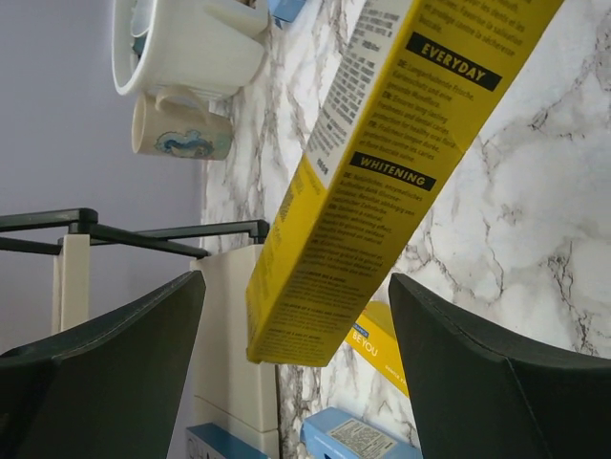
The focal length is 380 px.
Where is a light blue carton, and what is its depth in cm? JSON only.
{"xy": [334, 434], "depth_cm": 32.7}
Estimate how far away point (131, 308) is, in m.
0.105
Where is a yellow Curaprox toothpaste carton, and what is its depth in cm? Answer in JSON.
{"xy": [430, 66], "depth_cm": 8.7}
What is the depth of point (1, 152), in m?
0.565
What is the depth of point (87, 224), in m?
0.375
